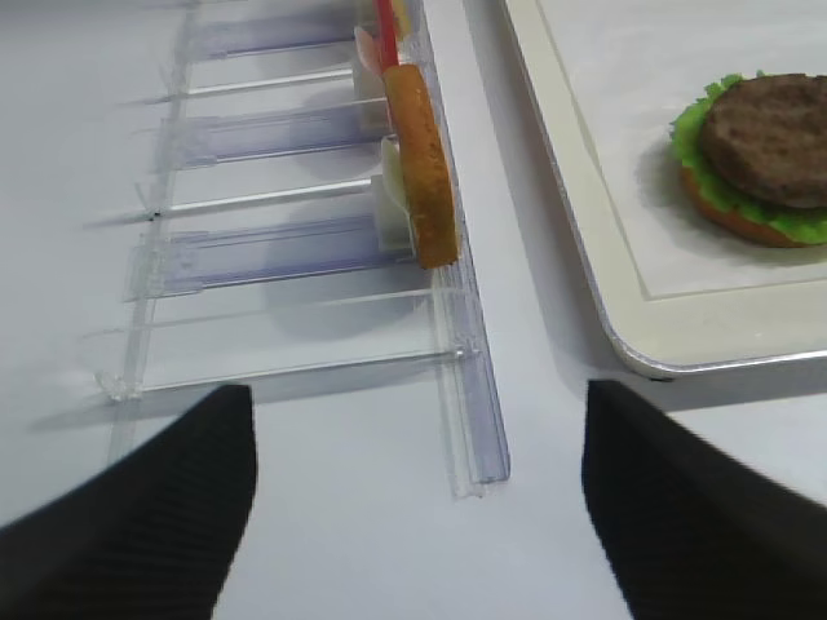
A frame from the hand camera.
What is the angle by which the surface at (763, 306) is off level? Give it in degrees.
1
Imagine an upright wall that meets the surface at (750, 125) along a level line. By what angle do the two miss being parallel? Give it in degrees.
82
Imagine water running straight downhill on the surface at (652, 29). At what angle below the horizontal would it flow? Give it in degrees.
1
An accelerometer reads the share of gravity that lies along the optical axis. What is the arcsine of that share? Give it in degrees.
58
